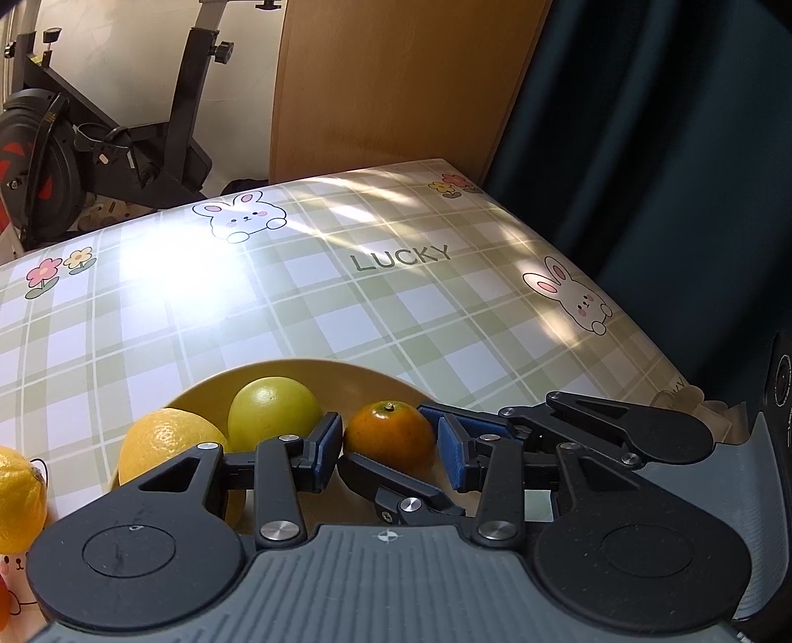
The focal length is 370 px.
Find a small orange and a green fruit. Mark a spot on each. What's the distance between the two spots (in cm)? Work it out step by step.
Small orange: pixel (389, 436), depth ≈ 13.8 cm
Green fruit: pixel (272, 408), depth ≈ 14.5 cm
Offset across the image ≈ 4.8 cm
Depth offset = 14.5 - 13.8 = 0.7 cm
Straight-line distance = √(offset across the image² + depth offset²) = √(4.8² + 0.7²) = 4.9 cm
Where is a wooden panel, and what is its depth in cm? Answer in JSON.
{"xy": [396, 84], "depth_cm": 38.2}
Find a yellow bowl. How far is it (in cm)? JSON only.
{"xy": [317, 369], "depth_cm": 18.5}
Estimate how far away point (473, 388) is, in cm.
22.8
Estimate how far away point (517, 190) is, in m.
0.470
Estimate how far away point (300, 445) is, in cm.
10.7
